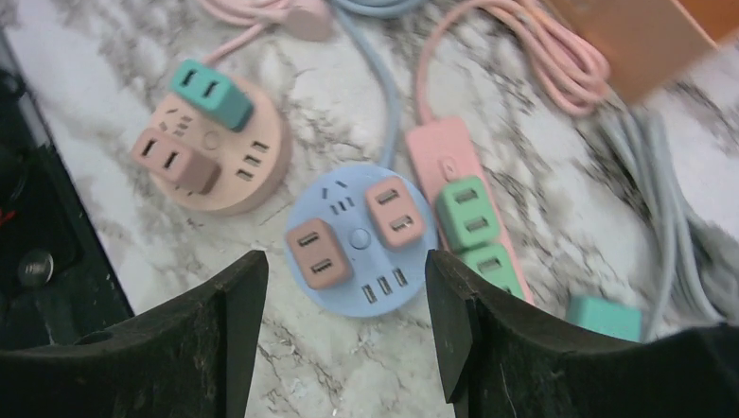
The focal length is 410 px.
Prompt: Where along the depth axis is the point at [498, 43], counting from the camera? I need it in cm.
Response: 33.4 centimetres

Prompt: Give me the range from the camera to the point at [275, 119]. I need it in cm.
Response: 30.7 centimetres

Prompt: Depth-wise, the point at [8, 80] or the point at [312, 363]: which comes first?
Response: the point at [312, 363]

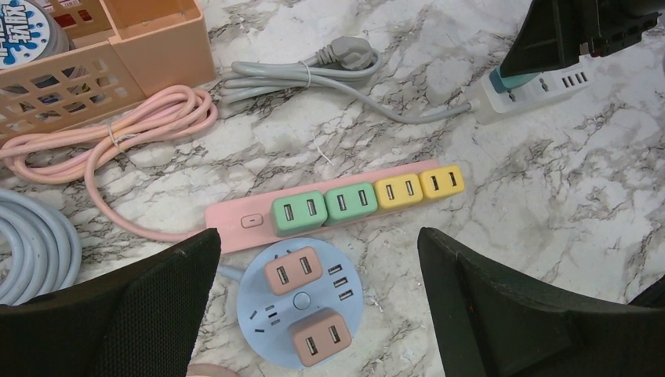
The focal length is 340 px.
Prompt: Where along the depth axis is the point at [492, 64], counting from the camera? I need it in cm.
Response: 42.2 centimetres

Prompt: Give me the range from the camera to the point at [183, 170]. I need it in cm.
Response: 31.8 centimetres

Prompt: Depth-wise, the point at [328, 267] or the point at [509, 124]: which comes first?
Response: the point at [328, 267]

